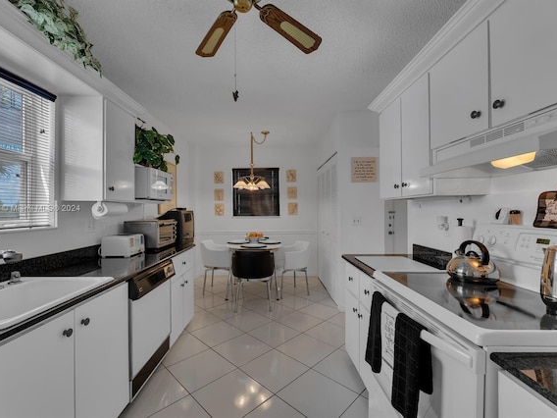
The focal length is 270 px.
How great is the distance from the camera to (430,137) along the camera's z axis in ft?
5.56

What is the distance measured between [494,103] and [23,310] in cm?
255

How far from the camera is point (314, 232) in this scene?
5.27m

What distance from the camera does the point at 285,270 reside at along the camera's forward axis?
3956 millimetres

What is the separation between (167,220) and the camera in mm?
2869

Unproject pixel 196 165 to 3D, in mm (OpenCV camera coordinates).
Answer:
(-1605, -849, 5137)

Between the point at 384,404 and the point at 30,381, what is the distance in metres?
1.62

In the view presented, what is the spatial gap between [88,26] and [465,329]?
263cm

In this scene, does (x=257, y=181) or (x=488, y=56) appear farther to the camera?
(x=257, y=181)

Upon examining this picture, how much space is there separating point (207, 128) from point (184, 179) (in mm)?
1092

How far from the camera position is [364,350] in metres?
1.87

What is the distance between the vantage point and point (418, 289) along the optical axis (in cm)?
131

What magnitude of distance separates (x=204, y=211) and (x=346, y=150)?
3048 millimetres

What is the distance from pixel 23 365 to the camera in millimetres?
949

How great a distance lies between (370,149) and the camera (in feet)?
11.5

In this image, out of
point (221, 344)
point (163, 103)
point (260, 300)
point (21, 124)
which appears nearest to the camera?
point (21, 124)

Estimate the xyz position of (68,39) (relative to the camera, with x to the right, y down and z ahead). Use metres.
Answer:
(-1.09, -0.87, 1.34)

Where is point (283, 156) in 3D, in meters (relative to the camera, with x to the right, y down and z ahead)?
(0.10, -1.04, 5.32)

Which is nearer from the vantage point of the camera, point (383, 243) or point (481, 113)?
point (481, 113)

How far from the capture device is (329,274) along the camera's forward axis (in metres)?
4.11

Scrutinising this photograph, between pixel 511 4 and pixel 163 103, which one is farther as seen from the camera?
pixel 163 103

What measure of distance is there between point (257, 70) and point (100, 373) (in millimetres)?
2454

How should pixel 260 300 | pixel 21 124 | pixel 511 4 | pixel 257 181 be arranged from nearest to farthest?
pixel 511 4 → pixel 21 124 → pixel 260 300 → pixel 257 181
